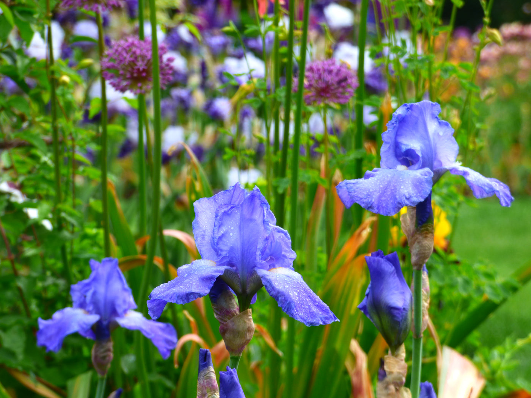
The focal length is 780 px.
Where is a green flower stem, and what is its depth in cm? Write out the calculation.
Location: (104, 137)
Opposite edges: (98, 12), (107, 256)
Apparent size = √((107 - 98)² + (256 - 12)²) = 244 px
Real size ≈ 27.1 cm
Distance from the camera = focal length × real size / apparent size = 780 × 27.1 / 244 = 86.6 cm
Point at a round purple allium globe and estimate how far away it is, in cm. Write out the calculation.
Location: (135, 66)
Opposite edges: (101, 61), (173, 70)
Apparent size = √((173 - 101)² + (70 - 61)²) = 73 px
Real size ≈ 7.8 cm
Distance from the camera = focal length × real size / apparent size = 780 × 7.8 / 73 = 83.3 cm
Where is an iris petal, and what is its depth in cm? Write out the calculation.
Location: (387, 190)
Opposite edges: (339, 195), (431, 184)
Apparent size = √((431 - 339)² + (195 - 184)²) = 93 px
Real size ≈ 6.5 cm
Distance from the camera = focal length × real size / apparent size = 780 × 6.5 / 93 = 54.5 cm
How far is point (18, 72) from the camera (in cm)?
87.6
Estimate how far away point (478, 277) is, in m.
0.989
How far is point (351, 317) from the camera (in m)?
0.883
